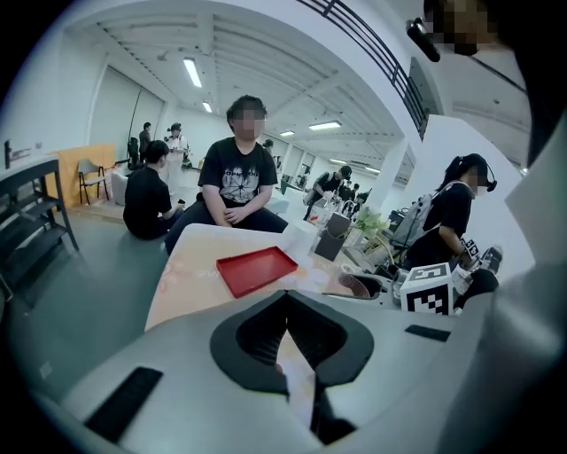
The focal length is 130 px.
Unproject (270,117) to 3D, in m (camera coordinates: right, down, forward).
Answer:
(-0.442, -3.659, 3.750)

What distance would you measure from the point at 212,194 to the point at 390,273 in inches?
32.62

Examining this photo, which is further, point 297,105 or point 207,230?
point 297,105

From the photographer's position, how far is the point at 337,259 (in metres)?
0.505

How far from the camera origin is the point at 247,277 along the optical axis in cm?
29.1

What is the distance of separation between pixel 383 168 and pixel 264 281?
2896 mm

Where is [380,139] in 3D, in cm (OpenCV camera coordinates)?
(234.8, -210.7, 248.7)

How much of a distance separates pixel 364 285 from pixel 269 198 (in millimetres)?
817

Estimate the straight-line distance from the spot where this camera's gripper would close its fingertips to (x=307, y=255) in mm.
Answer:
366

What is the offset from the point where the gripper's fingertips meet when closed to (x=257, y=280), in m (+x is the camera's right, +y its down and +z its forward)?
(-0.069, 0.072, 0.181)

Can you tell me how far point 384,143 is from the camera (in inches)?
95.69

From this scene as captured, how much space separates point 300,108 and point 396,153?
2.576 meters

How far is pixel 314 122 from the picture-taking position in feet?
11.167

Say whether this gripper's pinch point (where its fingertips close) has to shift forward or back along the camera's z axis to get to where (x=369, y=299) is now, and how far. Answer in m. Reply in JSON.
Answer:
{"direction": "forward", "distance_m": 0.043}

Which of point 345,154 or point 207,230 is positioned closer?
point 207,230

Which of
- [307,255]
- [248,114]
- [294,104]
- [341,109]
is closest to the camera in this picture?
[307,255]

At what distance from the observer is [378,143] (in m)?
2.603

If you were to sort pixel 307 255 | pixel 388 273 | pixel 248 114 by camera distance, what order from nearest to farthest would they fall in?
pixel 388 273 → pixel 307 255 → pixel 248 114

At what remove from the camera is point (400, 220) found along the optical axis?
184.9cm

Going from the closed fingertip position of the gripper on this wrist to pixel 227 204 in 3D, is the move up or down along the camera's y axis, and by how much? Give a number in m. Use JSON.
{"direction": "up", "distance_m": 0.185}

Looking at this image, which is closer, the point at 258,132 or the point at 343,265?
the point at 343,265

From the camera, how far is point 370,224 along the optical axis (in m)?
0.443

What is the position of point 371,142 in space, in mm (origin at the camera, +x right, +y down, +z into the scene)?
(2267, -2171, 2748)

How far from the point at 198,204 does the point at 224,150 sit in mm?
345

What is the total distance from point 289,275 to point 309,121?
4.677m

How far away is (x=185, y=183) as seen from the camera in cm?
315.2

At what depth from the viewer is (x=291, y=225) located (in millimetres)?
430
